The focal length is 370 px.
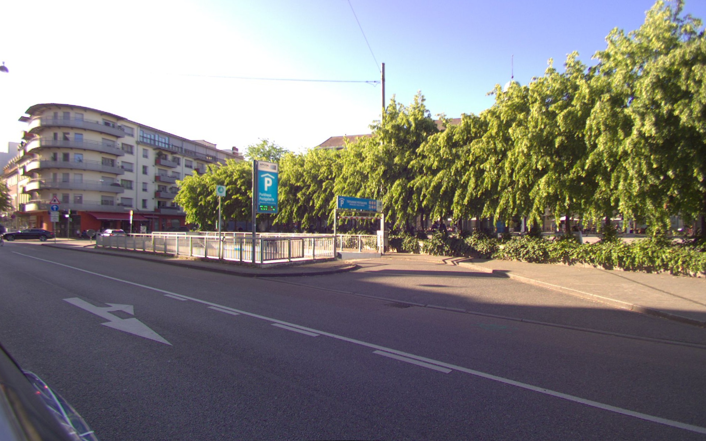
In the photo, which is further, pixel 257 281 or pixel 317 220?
pixel 317 220

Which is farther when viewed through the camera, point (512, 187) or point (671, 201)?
point (512, 187)

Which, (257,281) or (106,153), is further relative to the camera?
(106,153)

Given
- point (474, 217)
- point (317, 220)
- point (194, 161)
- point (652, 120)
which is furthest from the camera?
point (194, 161)

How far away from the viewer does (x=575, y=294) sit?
865 cm

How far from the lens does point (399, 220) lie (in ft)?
64.2

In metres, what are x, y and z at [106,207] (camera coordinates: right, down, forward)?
(-35.39, -1.63, 53.95)

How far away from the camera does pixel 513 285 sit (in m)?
9.95

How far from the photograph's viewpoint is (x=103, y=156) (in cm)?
5476

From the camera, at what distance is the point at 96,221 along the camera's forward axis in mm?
54125

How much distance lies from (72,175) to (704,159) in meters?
64.2

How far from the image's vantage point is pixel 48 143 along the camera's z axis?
164 feet

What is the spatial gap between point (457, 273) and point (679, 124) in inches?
294

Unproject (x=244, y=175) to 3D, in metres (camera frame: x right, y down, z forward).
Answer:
(-9.14, -3.74, 32.51)

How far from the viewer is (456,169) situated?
1685 cm

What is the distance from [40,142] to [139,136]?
13083 millimetres

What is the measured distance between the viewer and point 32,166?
5116 cm

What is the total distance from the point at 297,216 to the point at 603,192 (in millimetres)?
21275

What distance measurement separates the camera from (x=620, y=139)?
35.1ft

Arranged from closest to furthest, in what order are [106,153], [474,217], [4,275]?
1. [4,275]
2. [474,217]
3. [106,153]

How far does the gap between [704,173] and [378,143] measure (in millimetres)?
15555

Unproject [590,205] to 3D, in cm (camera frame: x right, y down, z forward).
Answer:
(978, -55, 1474)

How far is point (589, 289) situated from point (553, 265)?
5002 millimetres
